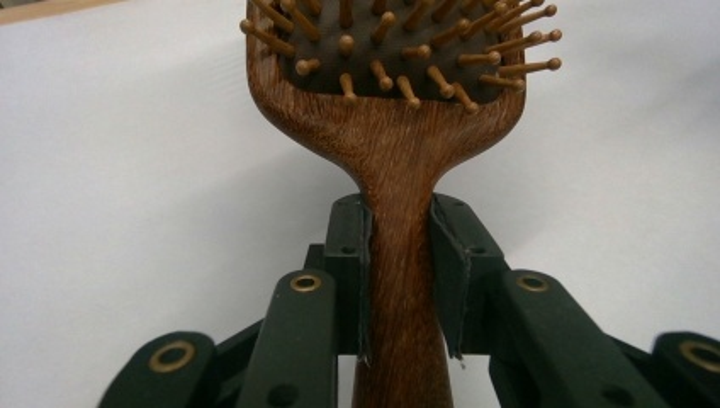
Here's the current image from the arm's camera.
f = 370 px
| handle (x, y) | (399, 281) |
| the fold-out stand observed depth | No fold-out stand visible. |
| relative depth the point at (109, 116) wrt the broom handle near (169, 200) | Can't see any broom handle. |
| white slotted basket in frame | No. |
